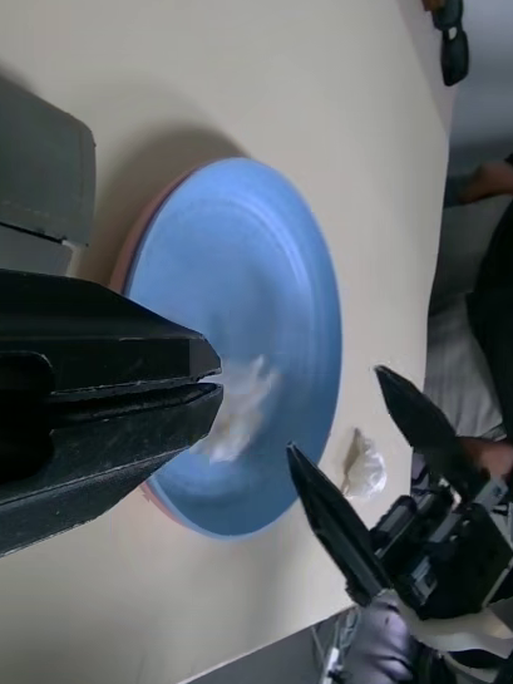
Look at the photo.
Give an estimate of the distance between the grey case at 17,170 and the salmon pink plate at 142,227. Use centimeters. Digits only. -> 5.8
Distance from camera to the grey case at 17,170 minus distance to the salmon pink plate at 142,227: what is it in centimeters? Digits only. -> -5.2
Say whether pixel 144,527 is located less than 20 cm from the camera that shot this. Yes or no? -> No.
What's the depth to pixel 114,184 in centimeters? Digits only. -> 21.6
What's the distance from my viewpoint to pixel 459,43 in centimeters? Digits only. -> 69.3
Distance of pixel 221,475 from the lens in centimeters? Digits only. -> 26.9
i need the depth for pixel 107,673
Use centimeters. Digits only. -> 23.4
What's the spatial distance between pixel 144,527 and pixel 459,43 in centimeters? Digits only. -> 76.4
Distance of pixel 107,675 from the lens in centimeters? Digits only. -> 23.4
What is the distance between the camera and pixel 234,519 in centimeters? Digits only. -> 25.3
